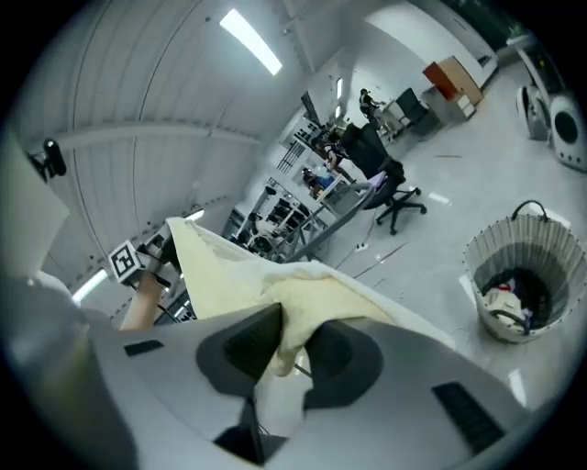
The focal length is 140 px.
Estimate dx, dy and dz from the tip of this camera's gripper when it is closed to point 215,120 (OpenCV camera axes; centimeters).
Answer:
(-118.7, -178.5, 141.8)

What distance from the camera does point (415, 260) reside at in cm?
88.6

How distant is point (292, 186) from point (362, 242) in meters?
2.31

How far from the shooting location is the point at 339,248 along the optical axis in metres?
2.24

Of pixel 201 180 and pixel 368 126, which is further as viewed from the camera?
pixel 201 180

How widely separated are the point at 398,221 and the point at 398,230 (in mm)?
156

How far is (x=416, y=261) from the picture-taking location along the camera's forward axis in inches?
34.41

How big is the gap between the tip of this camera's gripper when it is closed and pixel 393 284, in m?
1.20

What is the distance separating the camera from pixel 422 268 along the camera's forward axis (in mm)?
792

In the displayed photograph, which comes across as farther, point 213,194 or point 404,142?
point 213,194

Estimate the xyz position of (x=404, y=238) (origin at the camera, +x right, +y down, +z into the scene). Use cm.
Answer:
(105.6, 1.5, 113.5)

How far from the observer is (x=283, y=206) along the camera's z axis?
9.898ft

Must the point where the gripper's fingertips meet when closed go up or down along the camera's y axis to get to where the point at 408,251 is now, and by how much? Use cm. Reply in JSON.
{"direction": "down", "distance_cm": 7.3}

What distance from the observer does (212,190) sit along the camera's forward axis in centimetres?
301.5

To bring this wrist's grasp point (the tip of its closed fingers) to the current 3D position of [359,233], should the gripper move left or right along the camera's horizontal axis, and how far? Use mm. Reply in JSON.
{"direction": "right", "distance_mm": 974}

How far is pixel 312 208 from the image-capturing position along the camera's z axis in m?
3.41

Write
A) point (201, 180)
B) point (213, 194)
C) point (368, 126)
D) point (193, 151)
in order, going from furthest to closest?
point (213, 194), point (201, 180), point (193, 151), point (368, 126)

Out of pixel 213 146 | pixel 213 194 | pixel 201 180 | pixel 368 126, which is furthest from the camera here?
pixel 213 194

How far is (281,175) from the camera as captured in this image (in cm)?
328.1

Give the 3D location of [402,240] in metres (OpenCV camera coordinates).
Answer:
(1.032, 0.042, 1.148)

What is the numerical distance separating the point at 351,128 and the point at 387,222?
117.6 cm

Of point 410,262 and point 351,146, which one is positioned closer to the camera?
point 410,262

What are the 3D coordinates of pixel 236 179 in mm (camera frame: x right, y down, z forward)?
(-1712, -1638, 3605)

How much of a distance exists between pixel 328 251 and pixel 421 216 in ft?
5.40

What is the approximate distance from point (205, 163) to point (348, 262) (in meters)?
3.03

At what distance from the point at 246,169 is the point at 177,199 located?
192.4 centimetres

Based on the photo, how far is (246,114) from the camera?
2.02m
